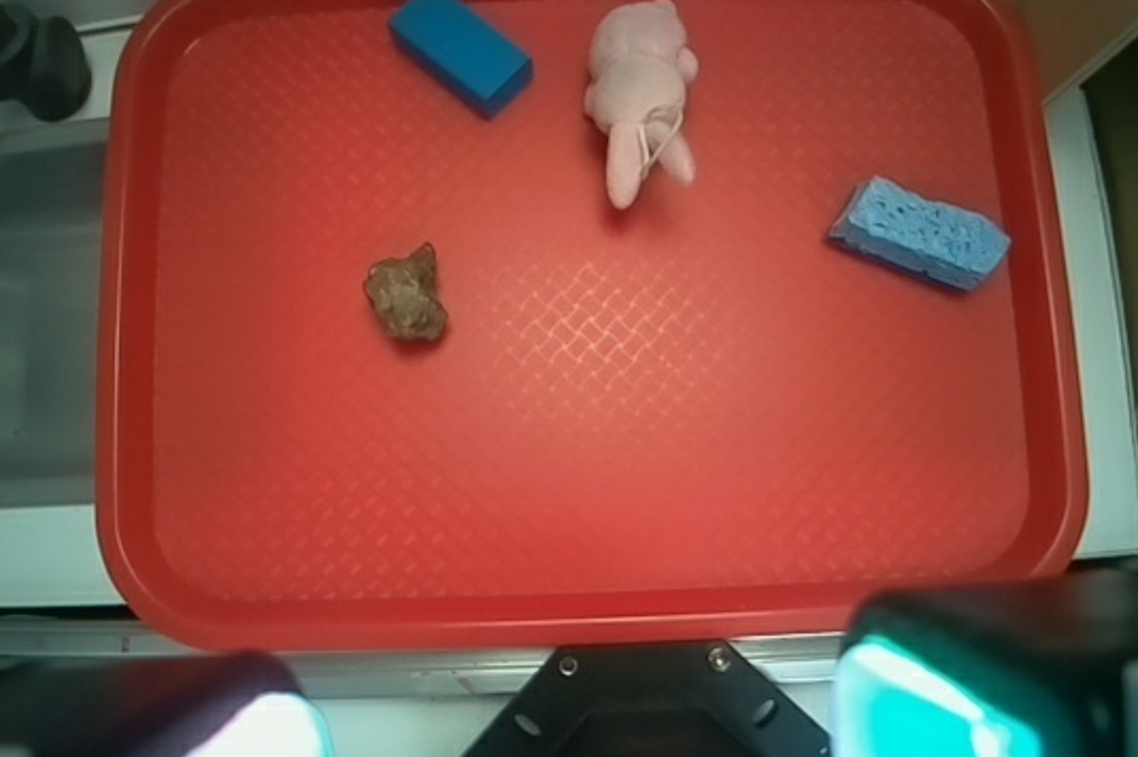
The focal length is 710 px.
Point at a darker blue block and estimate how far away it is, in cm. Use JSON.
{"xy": [458, 47], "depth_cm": 30.5}
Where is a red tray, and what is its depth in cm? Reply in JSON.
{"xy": [581, 587], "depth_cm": 29.9}
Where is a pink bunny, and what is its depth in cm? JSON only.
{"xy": [639, 92], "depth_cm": 28.6}
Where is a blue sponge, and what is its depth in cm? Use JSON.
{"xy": [919, 232], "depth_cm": 29.4}
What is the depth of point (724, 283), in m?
0.313
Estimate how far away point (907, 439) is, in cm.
31.0
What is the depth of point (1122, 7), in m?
0.247
